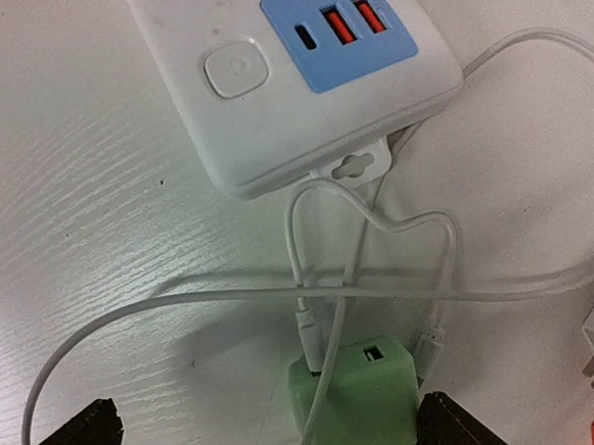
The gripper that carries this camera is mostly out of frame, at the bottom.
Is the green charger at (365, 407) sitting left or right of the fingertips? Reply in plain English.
Should be right.
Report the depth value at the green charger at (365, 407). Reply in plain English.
The green charger at (365, 407) sits about 9.6 centimeters away.
